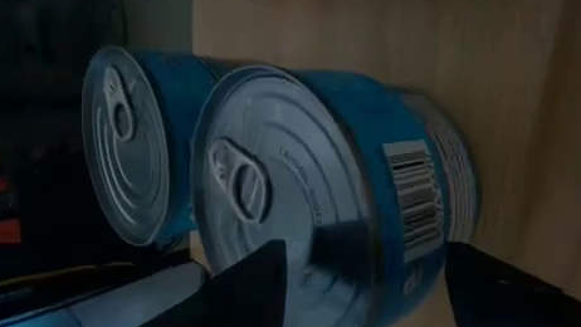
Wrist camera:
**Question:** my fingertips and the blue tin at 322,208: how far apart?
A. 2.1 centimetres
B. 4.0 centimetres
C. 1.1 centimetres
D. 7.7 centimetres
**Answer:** A.

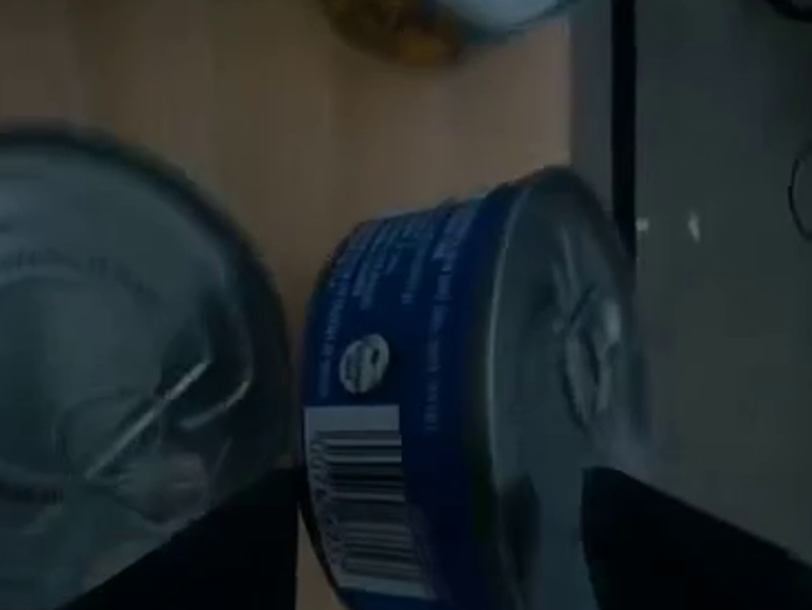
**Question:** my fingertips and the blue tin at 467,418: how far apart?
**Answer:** 2.1 centimetres.

